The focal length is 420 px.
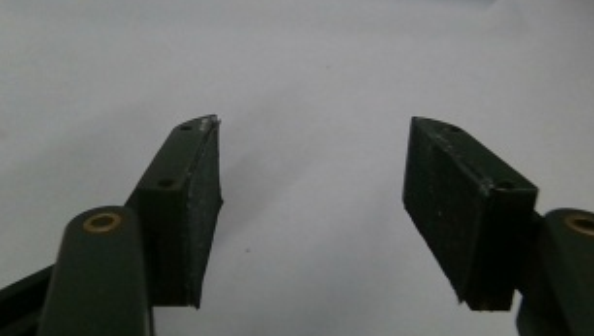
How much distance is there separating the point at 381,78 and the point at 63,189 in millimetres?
121

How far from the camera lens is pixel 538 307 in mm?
71

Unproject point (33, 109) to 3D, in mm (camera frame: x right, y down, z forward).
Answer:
(-80, -18, 123)

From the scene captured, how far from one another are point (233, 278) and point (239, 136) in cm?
4.6

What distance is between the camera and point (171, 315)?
0.119m

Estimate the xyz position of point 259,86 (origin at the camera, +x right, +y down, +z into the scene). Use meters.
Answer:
(-0.014, -0.029, 0.150)

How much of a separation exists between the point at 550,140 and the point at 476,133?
0.039 meters

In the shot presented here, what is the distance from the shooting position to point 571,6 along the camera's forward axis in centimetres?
22.3

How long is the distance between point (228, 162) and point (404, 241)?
0.220 feet

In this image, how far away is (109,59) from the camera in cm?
13.5

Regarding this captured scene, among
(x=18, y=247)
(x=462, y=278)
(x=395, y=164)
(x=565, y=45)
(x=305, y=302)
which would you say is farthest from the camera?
(x=565, y=45)

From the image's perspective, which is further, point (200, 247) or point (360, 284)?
point (360, 284)

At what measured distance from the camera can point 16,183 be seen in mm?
115

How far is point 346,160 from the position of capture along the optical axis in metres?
0.152

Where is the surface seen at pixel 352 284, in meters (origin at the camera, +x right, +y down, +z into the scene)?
(0.018, 0.037, 0.139)

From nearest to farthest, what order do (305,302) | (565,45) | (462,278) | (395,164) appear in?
(462,278)
(305,302)
(395,164)
(565,45)

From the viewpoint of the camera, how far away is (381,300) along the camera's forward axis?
14.1 centimetres

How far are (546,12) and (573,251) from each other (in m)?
0.194

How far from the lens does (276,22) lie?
160mm

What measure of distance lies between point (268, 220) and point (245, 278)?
0.019m

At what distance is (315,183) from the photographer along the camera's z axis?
5.73 inches

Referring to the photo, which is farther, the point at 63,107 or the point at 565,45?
the point at 565,45
